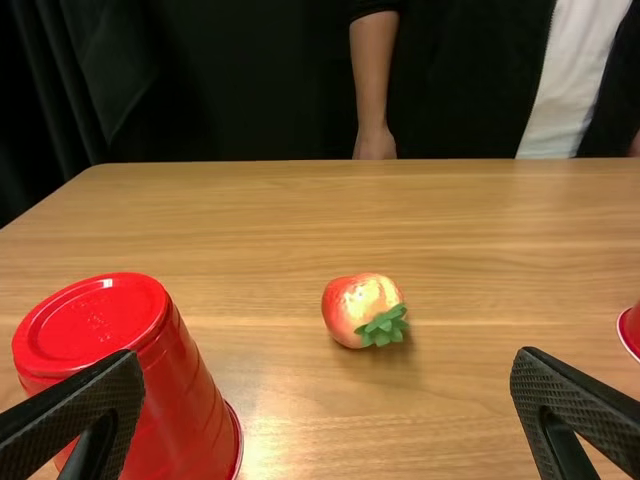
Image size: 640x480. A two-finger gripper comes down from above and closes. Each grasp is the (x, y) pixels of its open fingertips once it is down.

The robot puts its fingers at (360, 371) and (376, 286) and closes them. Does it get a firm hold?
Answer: Yes

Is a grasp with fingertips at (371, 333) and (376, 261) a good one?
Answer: No

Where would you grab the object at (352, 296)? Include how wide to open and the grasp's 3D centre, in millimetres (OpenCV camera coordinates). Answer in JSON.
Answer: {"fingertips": [[307, 334], [420, 313]], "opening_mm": 86, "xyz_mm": [31, 62, 285]}

